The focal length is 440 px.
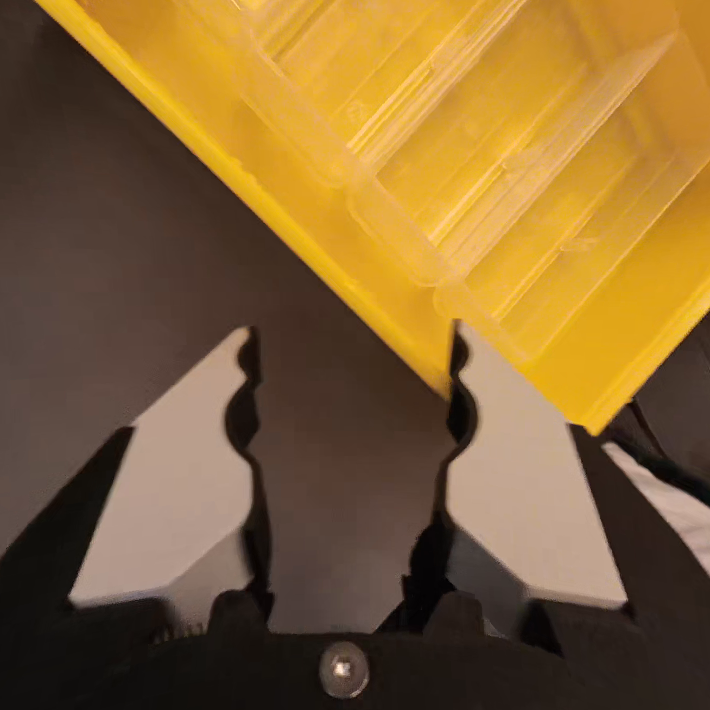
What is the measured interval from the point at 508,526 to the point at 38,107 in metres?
0.21

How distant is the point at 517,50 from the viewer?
212mm

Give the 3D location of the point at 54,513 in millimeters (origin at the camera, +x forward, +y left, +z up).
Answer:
(73, 50, -27)

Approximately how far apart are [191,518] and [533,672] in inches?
2.10

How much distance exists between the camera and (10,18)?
157 mm

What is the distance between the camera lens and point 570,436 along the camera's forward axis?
88 millimetres

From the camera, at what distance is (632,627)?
0.185ft

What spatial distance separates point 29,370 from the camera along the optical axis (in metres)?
0.18

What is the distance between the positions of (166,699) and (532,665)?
41mm

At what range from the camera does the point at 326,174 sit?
0.19m

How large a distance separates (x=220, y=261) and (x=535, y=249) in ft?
0.54

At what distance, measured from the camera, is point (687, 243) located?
224 mm

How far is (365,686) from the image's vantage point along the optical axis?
0.158ft

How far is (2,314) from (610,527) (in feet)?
0.70

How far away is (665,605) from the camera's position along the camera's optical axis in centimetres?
5.9

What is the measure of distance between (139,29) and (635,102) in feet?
0.77

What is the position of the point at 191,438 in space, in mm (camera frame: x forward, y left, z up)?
(88, 33, -17)

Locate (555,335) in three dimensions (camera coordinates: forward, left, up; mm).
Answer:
(240, -110, 10)
